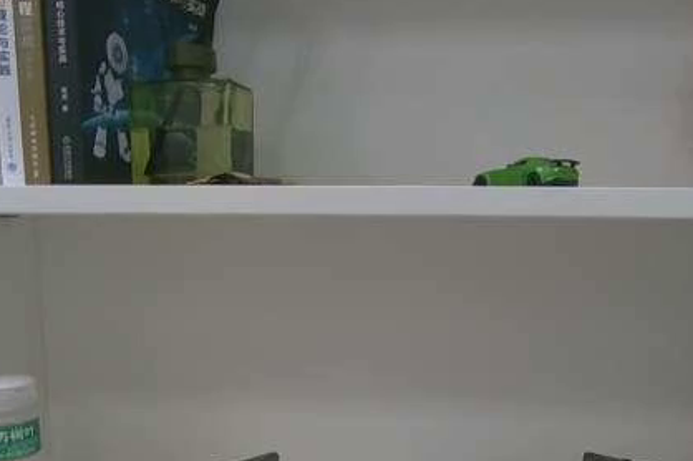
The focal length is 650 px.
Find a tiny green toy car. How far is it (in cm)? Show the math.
Location: (534, 173)
Endpoints: (488, 172), (579, 172)
Apparent size = 579 − 488 = 91 px
Physical size ≈ 6.7 cm
Distance = focal length × physical size / apparent size = 650 × 6.7 / 91 = 47.9 cm
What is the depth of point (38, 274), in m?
0.682
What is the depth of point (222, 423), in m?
0.692
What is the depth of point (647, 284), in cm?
64.0
